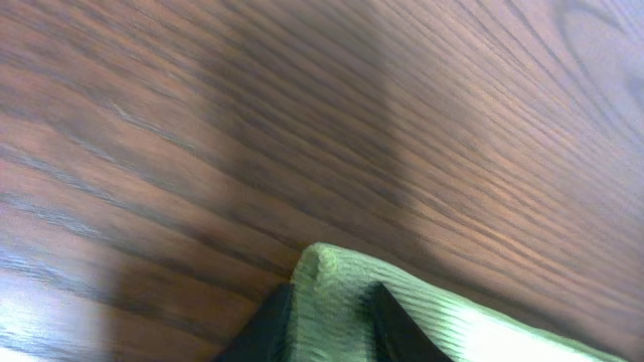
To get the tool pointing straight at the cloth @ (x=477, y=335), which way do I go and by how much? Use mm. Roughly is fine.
right by 64, down by 44
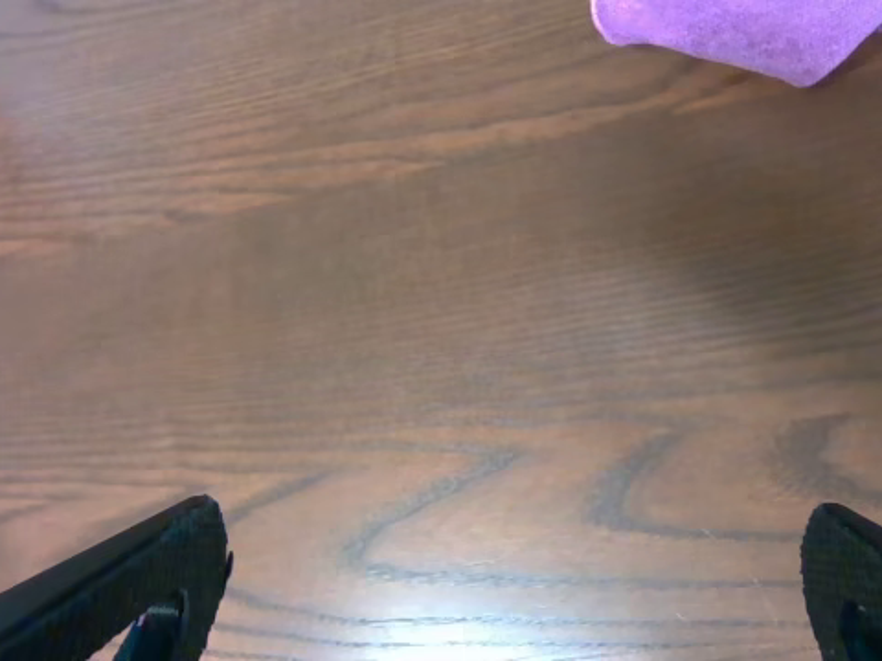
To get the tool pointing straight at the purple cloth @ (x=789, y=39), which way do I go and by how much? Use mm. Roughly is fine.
right by 136, up by 80
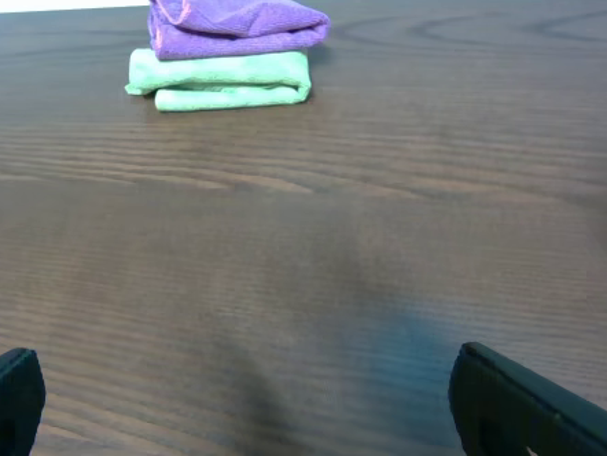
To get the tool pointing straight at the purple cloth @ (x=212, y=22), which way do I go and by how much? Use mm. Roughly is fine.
left by 22, up by 49
